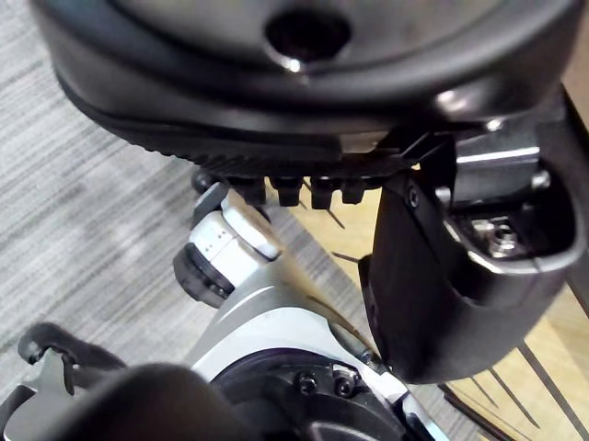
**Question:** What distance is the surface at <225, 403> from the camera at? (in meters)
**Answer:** Depth: 0.081 m.

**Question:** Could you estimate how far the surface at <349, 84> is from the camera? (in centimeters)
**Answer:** About 4.3 cm from the camera.

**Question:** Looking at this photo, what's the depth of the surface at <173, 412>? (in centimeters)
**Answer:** Around 7.2 cm.

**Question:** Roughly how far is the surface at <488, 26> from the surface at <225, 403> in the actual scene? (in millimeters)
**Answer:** My estimate is 103 mm.

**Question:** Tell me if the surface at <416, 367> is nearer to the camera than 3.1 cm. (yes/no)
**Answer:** No.

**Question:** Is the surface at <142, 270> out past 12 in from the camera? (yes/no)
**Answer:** Yes.

